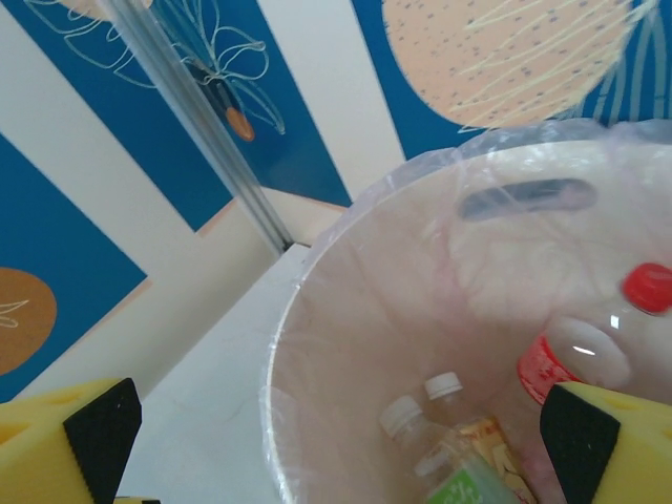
Question: To help a person at the camera spot the green-labelled bottle near (462, 479), should I tell them it's right or left of the red-capped bottle near (588, 347)?
Answer: Left

Question: If a robot wrongly reported which side of the green-labelled bottle near (462, 479) the red-capped bottle near (588, 347) is on, what did it report, right or left?
Answer: Left

